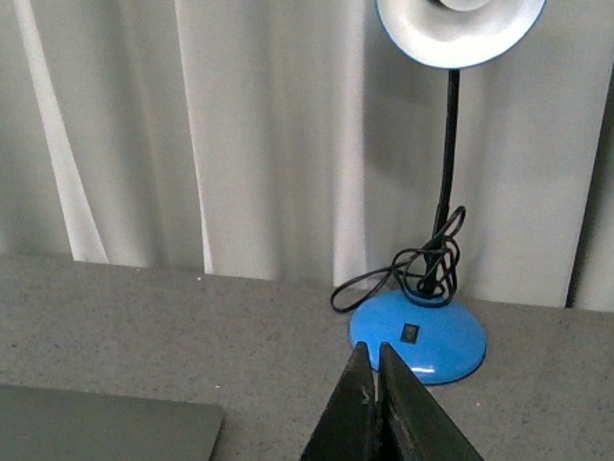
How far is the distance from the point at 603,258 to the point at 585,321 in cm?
7.0

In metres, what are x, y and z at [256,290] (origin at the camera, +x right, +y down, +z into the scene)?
(-0.059, 0.070, 0.642)

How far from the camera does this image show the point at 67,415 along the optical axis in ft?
1.53

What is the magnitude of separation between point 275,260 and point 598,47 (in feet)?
1.30

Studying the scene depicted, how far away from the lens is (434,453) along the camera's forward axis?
0.07 metres

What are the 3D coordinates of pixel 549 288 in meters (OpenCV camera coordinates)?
(0.268, 0.064, 0.607)

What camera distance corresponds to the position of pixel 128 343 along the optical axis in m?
0.56

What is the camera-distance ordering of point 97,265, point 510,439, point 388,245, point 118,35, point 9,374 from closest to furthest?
1. point 510,439
2. point 9,374
3. point 118,35
4. point 388,245
5. point 97,265

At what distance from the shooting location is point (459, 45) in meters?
0.40

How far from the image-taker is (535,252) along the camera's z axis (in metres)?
0.59

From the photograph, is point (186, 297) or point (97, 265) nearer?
point (186, 297)

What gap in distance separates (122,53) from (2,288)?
310mm

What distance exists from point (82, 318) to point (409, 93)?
0.42 m

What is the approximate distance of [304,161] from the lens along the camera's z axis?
0.63 metres

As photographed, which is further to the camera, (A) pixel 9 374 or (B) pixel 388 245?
(B) pixel 388 245

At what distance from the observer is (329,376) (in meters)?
0.52

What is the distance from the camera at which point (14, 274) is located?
67.5cm

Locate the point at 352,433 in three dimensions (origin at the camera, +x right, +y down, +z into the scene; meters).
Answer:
(0.006, 0.028, 0.076)

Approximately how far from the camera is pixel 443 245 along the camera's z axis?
0.56 meters

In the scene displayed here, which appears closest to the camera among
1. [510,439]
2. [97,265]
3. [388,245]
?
[510,439]

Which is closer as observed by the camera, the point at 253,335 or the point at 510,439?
the point at 510,439

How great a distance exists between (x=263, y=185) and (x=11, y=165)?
321 mm

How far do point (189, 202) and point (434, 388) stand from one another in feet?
1.15
